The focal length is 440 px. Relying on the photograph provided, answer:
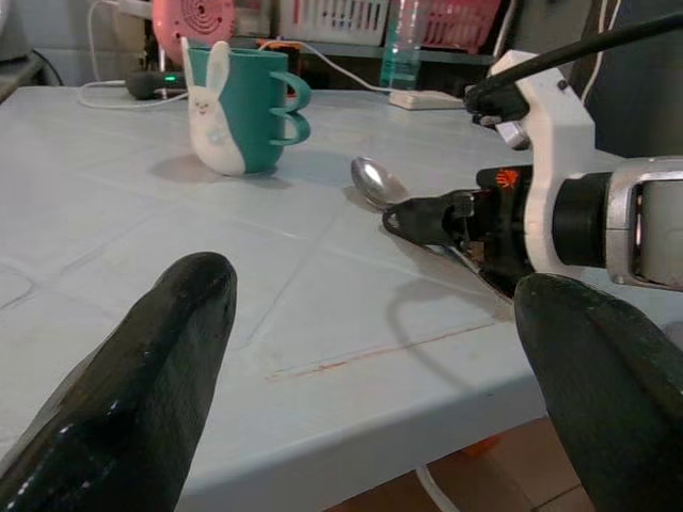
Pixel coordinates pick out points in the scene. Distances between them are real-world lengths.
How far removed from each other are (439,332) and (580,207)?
0.088m

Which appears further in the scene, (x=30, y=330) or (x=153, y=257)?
(x=153, y=257)

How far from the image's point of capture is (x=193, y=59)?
0.329m

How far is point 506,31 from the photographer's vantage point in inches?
37.33

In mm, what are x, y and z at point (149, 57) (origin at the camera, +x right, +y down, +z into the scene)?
(-338, -343, 758)

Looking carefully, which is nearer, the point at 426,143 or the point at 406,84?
the point at 426,143

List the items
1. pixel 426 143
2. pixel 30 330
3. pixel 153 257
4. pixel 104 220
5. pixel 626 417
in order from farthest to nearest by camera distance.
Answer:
pixel 426 143 → pixel 104 220 → pixel 153 257 → pixel 30 330 → pixel 626 417

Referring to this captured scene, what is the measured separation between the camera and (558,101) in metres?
0.211

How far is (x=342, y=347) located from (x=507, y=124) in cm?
14.0

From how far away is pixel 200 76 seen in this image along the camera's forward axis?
32.9cm

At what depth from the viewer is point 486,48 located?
963 mm

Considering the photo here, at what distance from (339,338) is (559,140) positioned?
5.57 inches

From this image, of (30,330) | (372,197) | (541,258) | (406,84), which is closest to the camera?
(30,330)

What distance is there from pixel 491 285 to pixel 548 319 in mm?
163

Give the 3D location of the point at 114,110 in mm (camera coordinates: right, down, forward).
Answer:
(-297, -185, 563)

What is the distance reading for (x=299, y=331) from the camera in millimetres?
200

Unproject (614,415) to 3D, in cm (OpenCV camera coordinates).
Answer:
(4.2, 2.5, 6.7)

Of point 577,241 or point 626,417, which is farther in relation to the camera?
point 577,241

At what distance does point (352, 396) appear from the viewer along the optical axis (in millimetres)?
168

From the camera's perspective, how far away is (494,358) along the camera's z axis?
194 mm

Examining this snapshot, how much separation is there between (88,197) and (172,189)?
0.058 meters

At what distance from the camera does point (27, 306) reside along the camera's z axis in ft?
0.657

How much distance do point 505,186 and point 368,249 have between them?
91 mm
